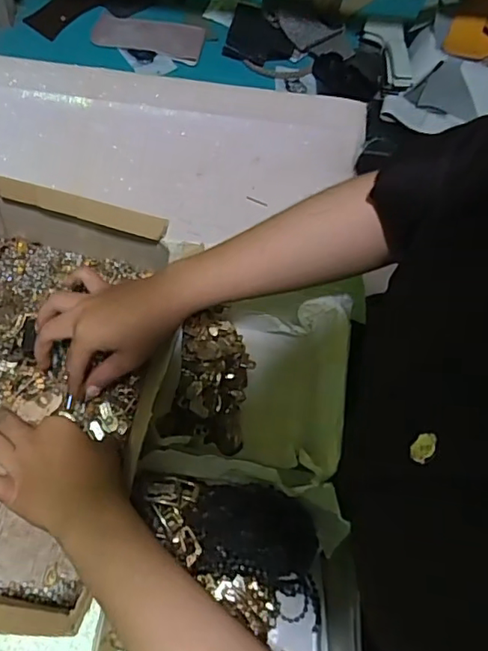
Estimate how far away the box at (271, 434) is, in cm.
49.7
